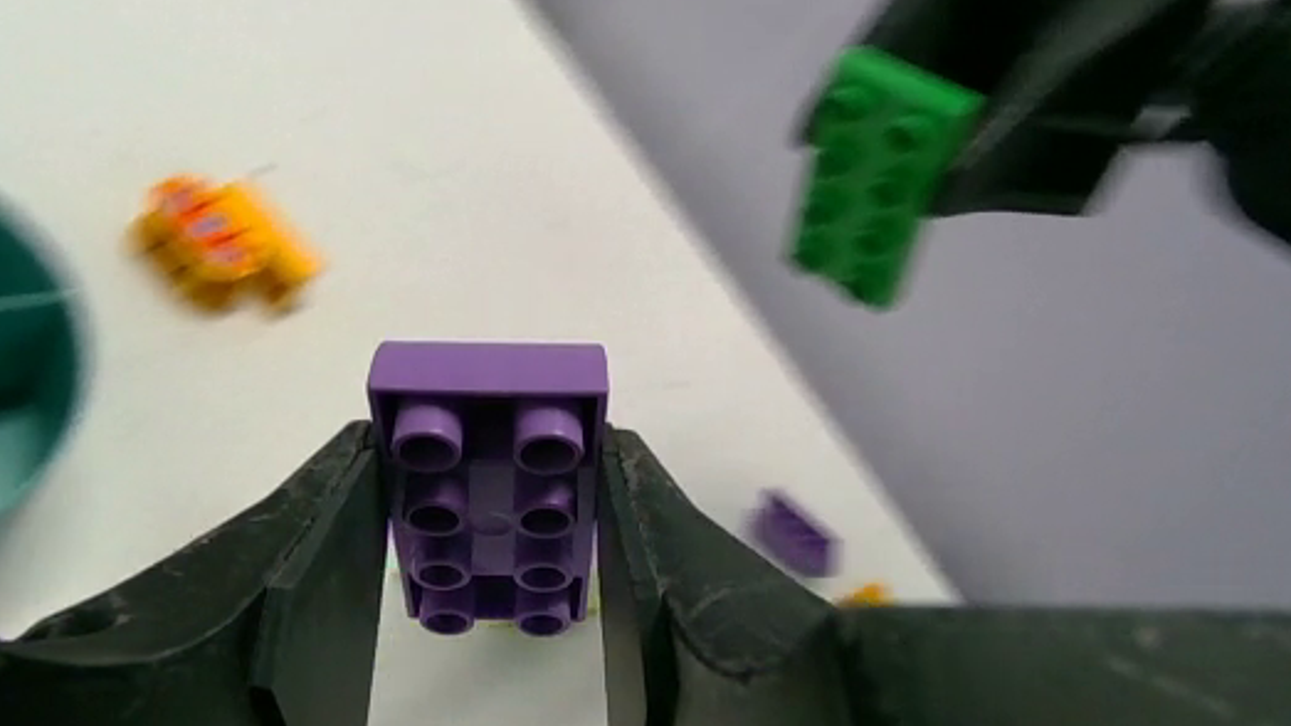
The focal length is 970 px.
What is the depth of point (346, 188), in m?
0.599
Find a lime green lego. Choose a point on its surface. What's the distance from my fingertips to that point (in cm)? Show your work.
Where the fingertips would meet: pixel (494, 449), depth ≈ 14.9 cm
Lime green lego: pixel (889, 122), depth ≈ 21.9 cm
Ahead = object depth − fingertip depth = 21.9 − 14.9 = 7.0 cm
Right of the fingertips ≈ 8.7 cm
Down from the fingertips ≈ -6.6 cm
Distance = √(ahead² + right² + down²) = √(7.0² + 8.7² + (-6.6)²) = 13.0 cm
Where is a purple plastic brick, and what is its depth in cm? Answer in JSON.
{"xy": [489, 428], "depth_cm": 13.3}
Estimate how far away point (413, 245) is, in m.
0.608
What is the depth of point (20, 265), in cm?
34.0
